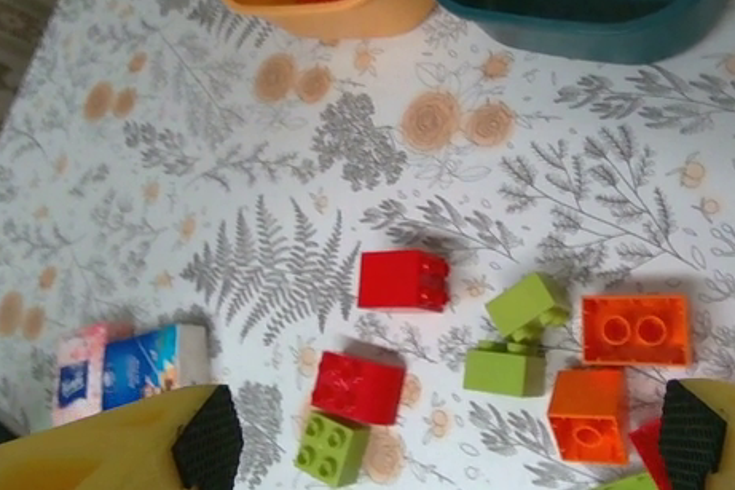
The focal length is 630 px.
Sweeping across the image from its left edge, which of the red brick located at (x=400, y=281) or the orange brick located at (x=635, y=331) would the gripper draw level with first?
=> the red brick
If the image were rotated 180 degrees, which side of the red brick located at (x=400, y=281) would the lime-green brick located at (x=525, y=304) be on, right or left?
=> left
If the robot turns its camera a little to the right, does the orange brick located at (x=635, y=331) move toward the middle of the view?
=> yes
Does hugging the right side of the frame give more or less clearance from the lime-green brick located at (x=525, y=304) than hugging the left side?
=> less
